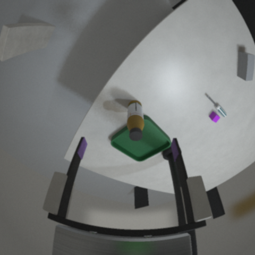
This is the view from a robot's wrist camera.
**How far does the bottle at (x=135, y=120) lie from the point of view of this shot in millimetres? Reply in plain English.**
Roughly 277 millimetres from the viewpoint.

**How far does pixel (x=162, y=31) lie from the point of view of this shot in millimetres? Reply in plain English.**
Roughly 215 millimetres from the viewpoint.

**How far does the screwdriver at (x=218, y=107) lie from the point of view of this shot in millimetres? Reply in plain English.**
Roughly 324 millimetres from the viewpoint.

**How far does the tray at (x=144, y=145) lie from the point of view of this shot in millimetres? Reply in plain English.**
Roughly 479 millimetres from the viewpoint.

